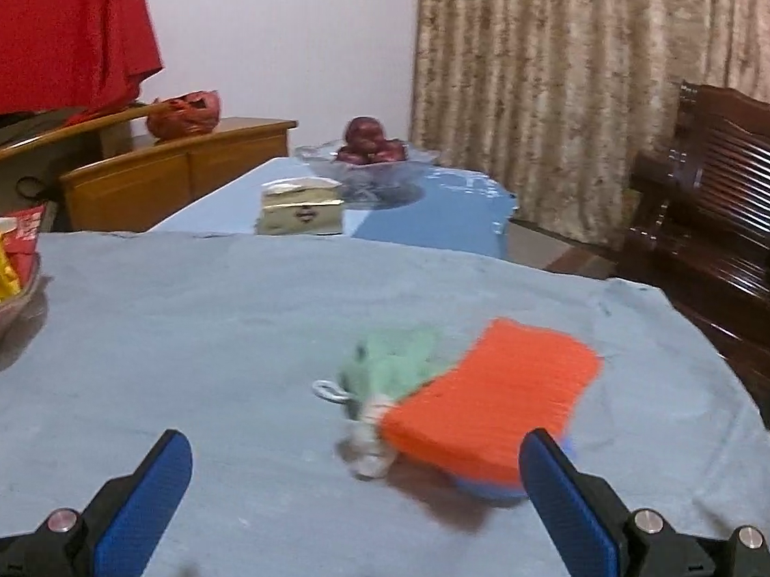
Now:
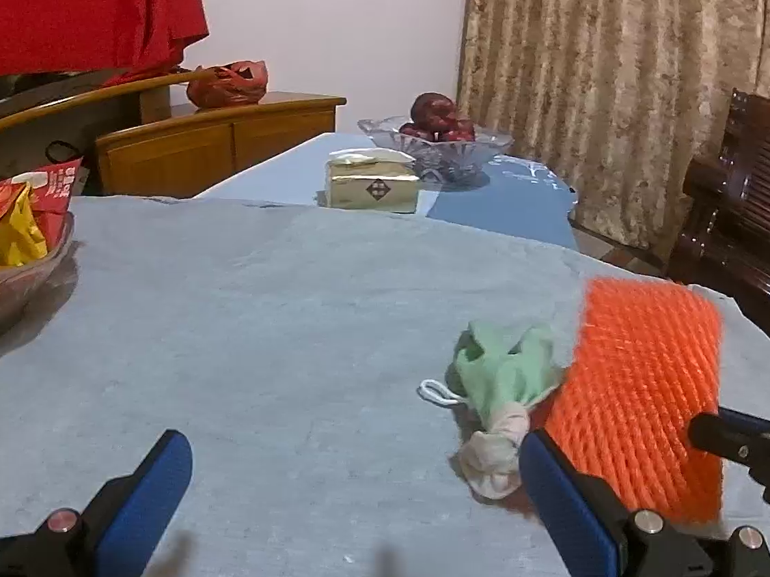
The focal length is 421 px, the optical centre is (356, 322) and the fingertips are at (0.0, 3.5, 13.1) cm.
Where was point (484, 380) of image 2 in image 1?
[361, 377]
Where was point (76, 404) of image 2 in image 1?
[45, 415]
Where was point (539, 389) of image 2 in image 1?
[412, 382]
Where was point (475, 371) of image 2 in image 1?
[356, 370]
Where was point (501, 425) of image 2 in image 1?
[365, 413]
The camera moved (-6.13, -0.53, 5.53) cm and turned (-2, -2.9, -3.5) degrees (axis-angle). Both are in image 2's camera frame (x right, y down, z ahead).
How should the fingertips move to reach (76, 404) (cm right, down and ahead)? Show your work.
In image 1: (45, 415)
Lens distortion: too large to triangulate
Depth by eye ≈ 24.6 cm
Right of the camera ≈ -19.8 cm
Down from the camera ≈ 5.8 cm
From the fingertips = (right, down, depth) − fingertips = (-19.8, 5.8, 24.6) − (0.0, 3.5, 13.1) = (-19.8, 2.3, 11.5) cm
Would closing now pinch that exact spot? no
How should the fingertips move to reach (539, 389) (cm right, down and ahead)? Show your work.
In image 1: (412, 382)
Lens distortion: too large to triangulate
Depth by eye ≈ 22.9 cm
Right of the camera ≈ 10.7 cm
Down from the camera ≈ 3.9 cm
From the fingertips = (right, down, depth) − fingertips = (10.7, 3.9, 22.9) − (0.0, 3.5, 13.1) = (10.7, 0.4, 9.8) cm
Would closing now pinch that exact spot? no
